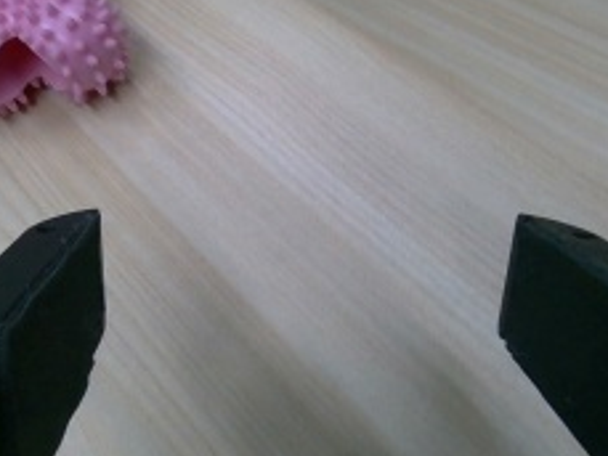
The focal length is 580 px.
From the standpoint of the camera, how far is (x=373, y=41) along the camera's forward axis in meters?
0.17

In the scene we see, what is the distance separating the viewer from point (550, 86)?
0.16 meters

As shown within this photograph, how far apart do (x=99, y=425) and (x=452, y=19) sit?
0.478 ft

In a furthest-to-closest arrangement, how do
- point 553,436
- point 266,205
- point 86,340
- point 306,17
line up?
point 306,17 > point 266,205 > point 553,436 > point 86,340

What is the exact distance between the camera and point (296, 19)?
176mm

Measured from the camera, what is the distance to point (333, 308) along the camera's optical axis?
136 mm

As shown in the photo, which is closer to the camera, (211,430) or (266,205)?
(211,430)

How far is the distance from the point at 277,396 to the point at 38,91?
11.8 centimetres

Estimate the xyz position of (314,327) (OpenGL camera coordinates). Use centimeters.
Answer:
(0.2, -2.3, -13.5)

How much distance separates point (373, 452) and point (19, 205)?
111mm

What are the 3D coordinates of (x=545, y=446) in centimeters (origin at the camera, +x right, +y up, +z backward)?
(4.8, -4.3, -12.2)

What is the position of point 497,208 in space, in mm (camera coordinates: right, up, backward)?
(46, 5, -145)

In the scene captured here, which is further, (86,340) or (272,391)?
(272,391)

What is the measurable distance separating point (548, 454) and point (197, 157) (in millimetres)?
107

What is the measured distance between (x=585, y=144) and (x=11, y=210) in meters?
0.15

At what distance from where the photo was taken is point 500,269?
13.9 cm

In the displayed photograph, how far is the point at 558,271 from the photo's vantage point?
86mm

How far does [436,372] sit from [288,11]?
115mm

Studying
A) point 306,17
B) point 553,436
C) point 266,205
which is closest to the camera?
point 553,436

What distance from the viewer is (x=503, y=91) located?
160mm

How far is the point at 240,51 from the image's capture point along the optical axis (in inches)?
6.76

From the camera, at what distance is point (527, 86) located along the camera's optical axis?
16.0 centimetres

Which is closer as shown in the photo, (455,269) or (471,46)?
(455,269)
